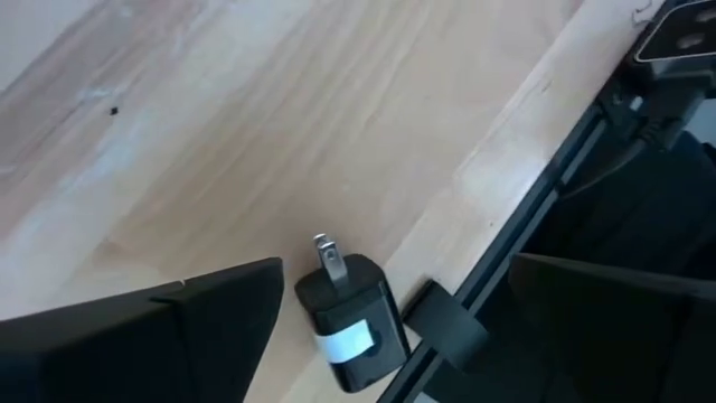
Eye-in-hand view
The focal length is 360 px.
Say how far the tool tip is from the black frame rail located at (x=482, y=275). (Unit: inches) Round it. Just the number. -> 5
